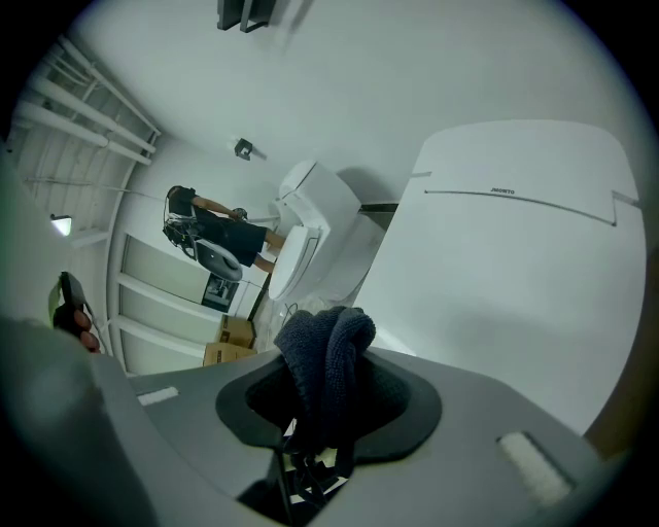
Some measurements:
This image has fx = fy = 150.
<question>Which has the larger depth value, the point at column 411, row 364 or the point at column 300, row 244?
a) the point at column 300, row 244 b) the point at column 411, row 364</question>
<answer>a</answer>
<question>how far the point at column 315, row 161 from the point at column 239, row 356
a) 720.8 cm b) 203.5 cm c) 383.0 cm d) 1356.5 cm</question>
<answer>b</answer>
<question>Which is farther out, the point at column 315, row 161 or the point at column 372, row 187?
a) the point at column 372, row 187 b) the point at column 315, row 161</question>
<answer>a</answer>
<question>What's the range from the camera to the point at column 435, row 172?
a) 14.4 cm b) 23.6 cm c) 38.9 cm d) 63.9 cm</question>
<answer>b</answer>
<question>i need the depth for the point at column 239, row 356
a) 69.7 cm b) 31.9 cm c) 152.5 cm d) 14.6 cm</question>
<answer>c</answer>
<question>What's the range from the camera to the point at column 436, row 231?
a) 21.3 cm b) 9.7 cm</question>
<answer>a</answer>
